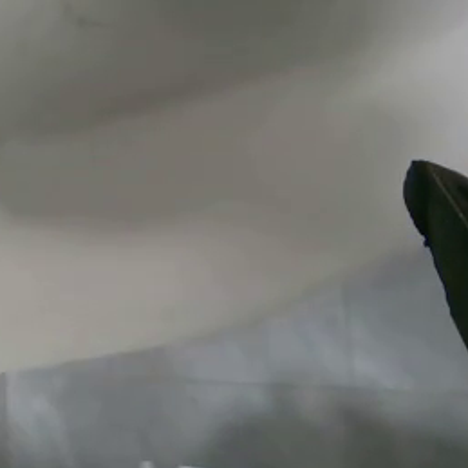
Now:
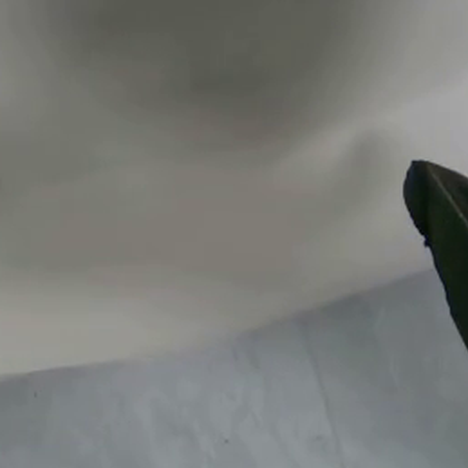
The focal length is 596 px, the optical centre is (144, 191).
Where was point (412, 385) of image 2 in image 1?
[433, 275]
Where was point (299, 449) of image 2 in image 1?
[311, 316]
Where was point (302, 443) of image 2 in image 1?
[315, 312]
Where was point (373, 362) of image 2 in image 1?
[399, 249]
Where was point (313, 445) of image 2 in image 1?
[325, 315]
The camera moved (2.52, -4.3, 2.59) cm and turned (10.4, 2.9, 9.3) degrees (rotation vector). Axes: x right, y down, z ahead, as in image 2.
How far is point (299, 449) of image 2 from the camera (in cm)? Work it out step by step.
In image 1: (311, 316)
Lens distortion: small
Without the rotation = (311, 316) rotated by (-10.4, -2.9, -9.3) degrees = (314, 403)
Parallax in y = 403 - 449 = -46 px
Pixels from centre = 403 - 191 = 212 px
Depth = (focal length * move down - pixels from centre * move ahead) / parallax = (596 * (-4.3) - 212 * 2.59) / (-46) = (-2562.8 - 549.08) / (-46) = -3111.88 / (-46) = 67.6 cm
